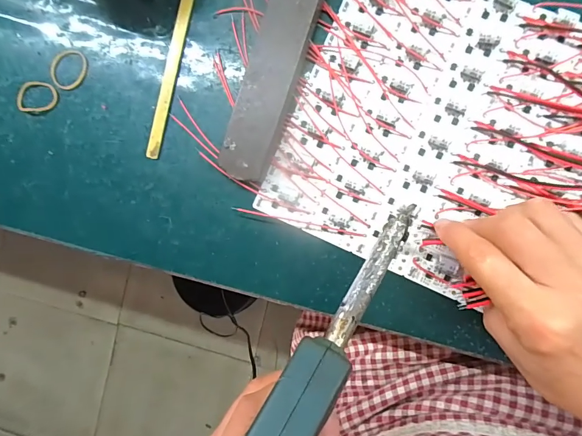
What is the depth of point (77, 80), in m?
0.295
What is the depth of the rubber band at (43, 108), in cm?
29.7
